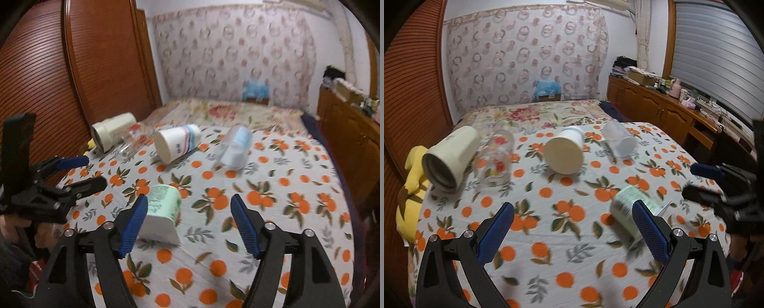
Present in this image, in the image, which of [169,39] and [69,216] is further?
[169,39]

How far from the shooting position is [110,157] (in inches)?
14.09

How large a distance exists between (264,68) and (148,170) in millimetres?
2041

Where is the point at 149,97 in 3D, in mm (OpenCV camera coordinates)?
(-394, -615, 1319)

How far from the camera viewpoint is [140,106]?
4.002 ft

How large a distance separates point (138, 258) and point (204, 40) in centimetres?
226.9

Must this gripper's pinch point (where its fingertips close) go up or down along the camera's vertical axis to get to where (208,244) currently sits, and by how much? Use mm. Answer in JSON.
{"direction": "down", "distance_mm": 71}

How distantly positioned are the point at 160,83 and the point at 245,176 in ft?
7.769

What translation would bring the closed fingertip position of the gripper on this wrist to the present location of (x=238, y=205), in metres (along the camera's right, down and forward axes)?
(0.034, -0.003, -0.030)

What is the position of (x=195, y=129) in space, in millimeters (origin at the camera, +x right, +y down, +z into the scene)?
(13, -62, 301)

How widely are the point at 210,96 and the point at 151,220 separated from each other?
7.225 feet

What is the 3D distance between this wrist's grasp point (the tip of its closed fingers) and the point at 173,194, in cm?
4.7

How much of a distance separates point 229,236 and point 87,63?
1.125m

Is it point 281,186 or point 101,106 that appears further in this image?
point 101,106

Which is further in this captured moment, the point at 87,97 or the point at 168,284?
the point at 87,97

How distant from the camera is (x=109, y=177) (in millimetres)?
295

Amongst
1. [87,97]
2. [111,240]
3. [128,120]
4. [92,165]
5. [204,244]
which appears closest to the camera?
[111,240]

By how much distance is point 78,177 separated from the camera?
311 millimetres

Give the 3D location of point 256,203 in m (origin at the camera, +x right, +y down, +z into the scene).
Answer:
(0.101, 0.065, 0.197)

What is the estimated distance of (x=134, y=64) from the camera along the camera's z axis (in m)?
1.029

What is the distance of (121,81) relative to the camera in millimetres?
954

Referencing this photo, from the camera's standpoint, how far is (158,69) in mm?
1985

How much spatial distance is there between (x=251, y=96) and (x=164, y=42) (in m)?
1.539

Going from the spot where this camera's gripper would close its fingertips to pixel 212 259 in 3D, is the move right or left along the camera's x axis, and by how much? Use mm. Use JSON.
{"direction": "right", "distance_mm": 27}

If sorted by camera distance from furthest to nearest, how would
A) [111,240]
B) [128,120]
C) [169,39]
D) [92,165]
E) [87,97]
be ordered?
[169,39], [87,97], [128,120], [92,165], [111,240]

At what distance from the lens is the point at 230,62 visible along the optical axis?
5.333 feet

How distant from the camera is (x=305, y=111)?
4.971ft
